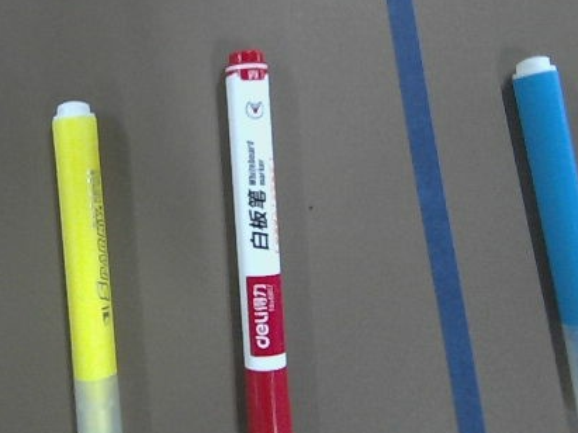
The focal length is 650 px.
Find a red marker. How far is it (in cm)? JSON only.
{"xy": [246, 70], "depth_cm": 23.2}
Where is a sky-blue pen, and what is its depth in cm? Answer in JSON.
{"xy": [537, 80], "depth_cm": 23.7}
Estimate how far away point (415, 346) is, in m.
0.243
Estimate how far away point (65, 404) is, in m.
0.239
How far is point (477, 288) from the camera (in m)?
0.245
